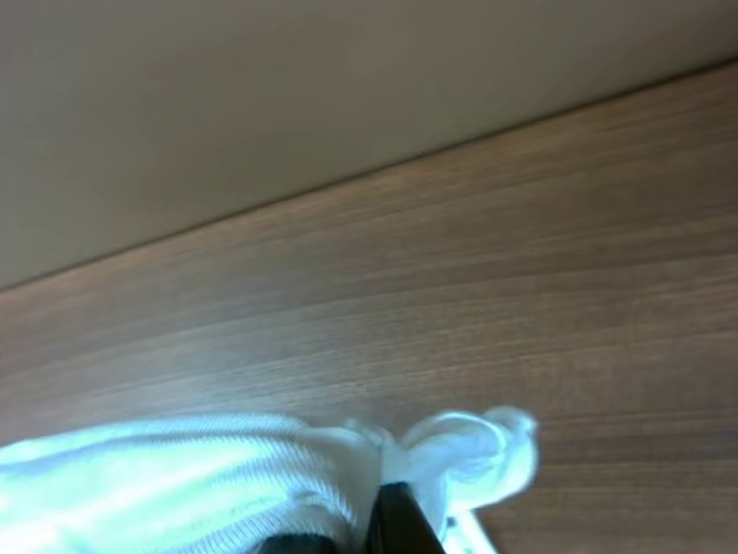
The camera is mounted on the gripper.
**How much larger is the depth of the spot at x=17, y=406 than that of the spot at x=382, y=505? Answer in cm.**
47.7 centimetres

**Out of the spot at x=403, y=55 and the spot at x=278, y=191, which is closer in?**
The spot at x=403, y=55

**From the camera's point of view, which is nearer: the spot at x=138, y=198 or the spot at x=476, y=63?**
The spot at x=476, y=63

